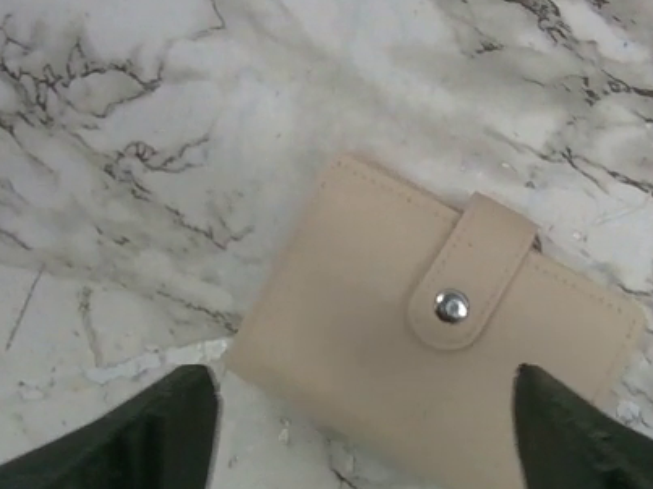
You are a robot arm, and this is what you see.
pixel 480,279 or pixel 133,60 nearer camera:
pixel 480,279
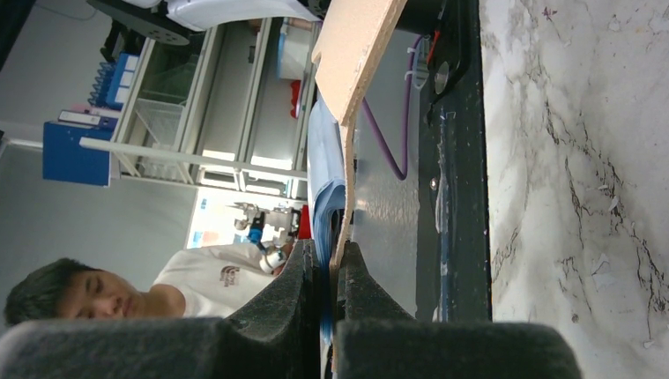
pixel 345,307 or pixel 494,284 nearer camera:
pixel 345,307
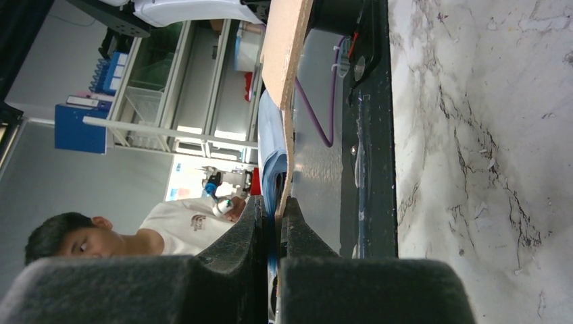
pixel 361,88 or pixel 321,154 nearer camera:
pixel 361,88
